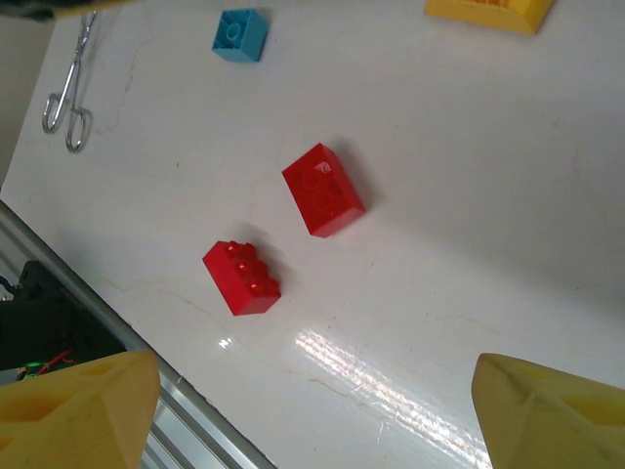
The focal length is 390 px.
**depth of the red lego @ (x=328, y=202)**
Close to 22.7 centimetres.

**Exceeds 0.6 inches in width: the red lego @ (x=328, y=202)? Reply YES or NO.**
YES

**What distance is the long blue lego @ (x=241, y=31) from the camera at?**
Roughly 28.0 centimetres from the viewpoint.

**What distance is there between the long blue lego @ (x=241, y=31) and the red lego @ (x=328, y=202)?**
Roughly 15.3 centimetres.

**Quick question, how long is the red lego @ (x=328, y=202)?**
5.1 centimetres, roughly.

